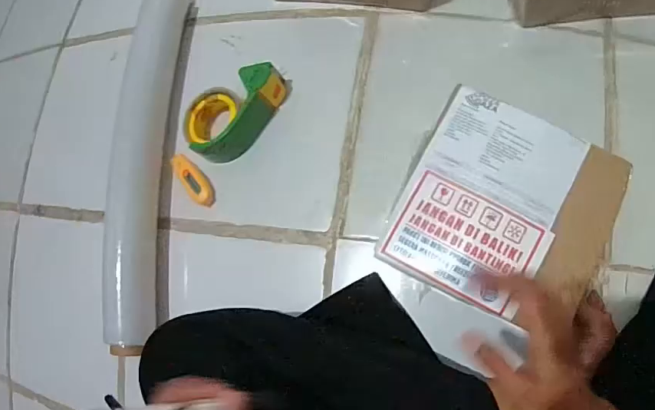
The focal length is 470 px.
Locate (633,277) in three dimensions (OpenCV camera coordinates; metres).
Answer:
(0.344, 0.078, 0.451)

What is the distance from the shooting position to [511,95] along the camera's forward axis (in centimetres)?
53.8

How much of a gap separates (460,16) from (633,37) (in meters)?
0.238

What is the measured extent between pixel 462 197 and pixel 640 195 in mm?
239

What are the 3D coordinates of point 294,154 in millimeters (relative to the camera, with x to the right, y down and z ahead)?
(-43, -65, 613)

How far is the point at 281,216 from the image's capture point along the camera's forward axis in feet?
2.015

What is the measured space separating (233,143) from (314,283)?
206 millimetres

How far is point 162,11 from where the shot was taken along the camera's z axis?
0.640 meters

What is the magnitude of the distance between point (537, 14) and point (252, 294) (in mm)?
502

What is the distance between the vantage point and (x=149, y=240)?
60.1 cm

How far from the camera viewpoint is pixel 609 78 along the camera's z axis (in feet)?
1.663

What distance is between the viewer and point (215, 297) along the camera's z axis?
2.052 ft

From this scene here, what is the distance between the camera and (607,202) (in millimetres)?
405

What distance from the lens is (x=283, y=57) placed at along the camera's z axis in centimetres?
62.8

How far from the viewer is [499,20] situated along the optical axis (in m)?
0.563

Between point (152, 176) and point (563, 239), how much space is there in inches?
20.29

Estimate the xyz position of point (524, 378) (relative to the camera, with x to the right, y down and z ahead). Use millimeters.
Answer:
(132, 118, 286)
